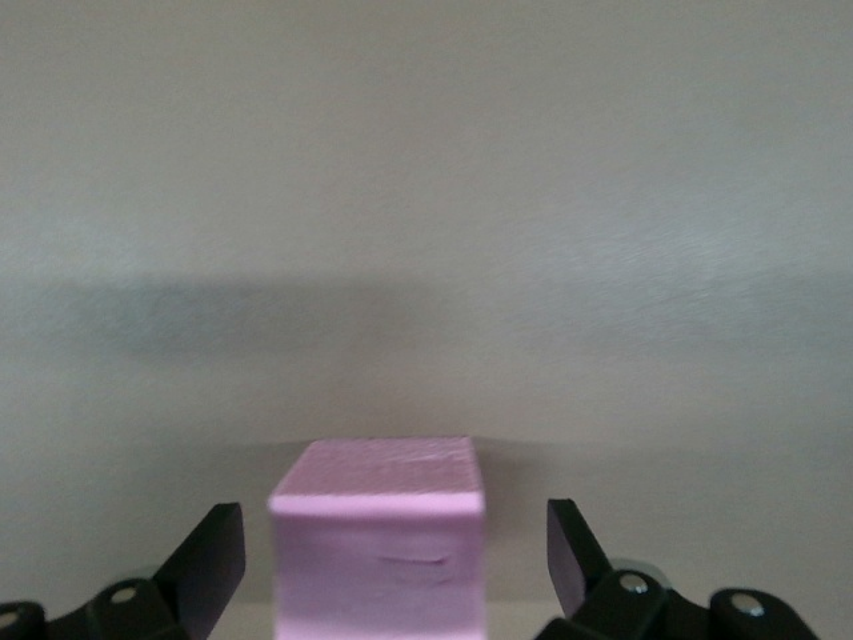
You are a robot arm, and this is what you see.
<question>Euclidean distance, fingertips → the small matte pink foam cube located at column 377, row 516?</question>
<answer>23 millimeters</answer>
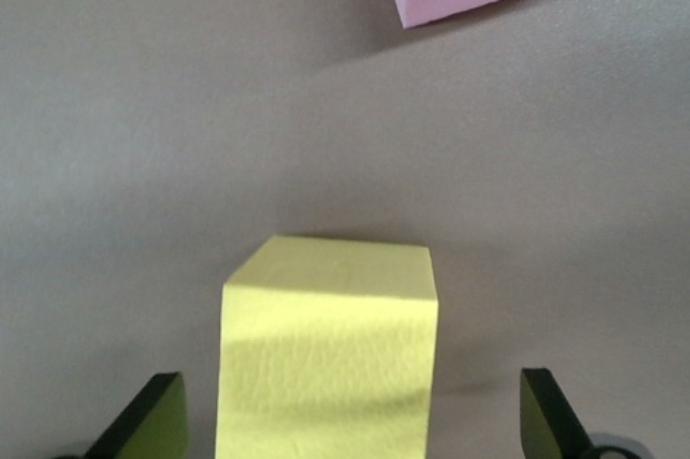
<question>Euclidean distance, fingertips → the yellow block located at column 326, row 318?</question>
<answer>23 millimeters</answer>
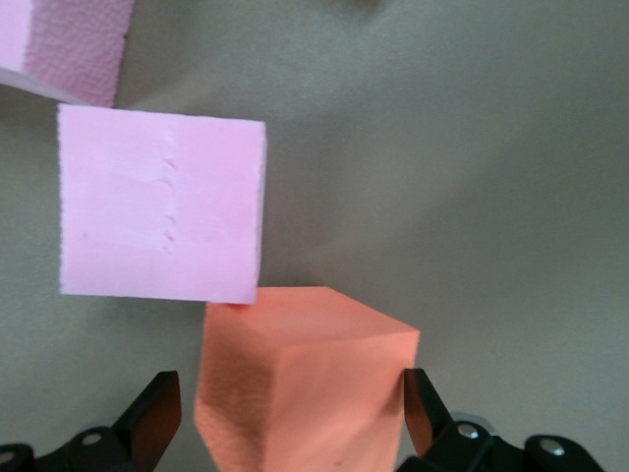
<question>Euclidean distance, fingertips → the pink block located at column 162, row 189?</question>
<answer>95 millimeters</answer>
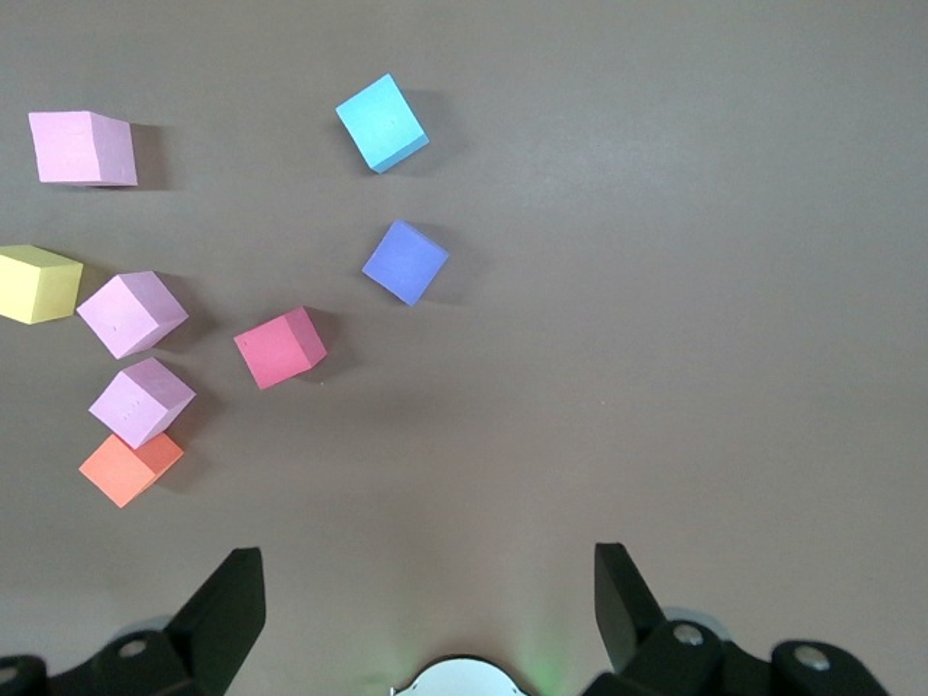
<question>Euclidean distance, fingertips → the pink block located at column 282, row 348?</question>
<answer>433 millimeters</answer>
